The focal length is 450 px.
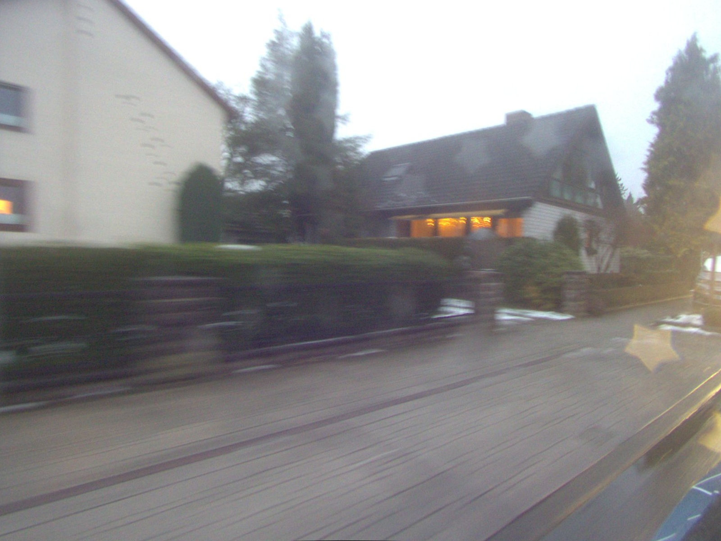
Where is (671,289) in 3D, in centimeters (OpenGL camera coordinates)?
(1270, -76, -1869)

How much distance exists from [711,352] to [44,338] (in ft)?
31.9

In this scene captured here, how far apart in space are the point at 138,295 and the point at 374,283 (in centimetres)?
351

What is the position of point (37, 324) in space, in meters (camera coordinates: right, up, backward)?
(-3.15, -0.51, -4.27)

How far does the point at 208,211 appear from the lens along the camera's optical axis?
15.5 m

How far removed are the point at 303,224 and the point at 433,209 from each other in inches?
403

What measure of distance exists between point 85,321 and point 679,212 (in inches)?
942

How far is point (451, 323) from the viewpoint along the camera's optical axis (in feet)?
26.8

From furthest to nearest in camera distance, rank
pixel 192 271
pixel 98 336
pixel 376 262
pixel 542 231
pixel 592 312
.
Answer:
1. pixel 542 231
2. pixel 592 312
3. pixel 376 262
4. pixel 192 271
5. pixel 98 336

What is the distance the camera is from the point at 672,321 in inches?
423

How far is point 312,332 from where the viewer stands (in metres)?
6.97

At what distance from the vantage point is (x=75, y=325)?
451cm

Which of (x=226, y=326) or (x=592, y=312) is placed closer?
(x=226, y=326)

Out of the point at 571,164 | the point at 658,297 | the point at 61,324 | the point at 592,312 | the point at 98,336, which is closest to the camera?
the point at 61,324

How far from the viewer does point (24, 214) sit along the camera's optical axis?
13.4m

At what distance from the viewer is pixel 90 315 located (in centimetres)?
459

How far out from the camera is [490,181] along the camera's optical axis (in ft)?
59.6

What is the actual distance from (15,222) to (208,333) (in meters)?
11.8

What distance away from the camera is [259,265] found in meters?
5.81

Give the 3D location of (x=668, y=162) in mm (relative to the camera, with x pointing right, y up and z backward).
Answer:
(13887, 4724, -20606)

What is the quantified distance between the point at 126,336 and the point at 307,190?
21.1 metres

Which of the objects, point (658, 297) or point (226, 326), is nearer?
point (226, 326)

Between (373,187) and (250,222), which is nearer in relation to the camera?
(373,187)
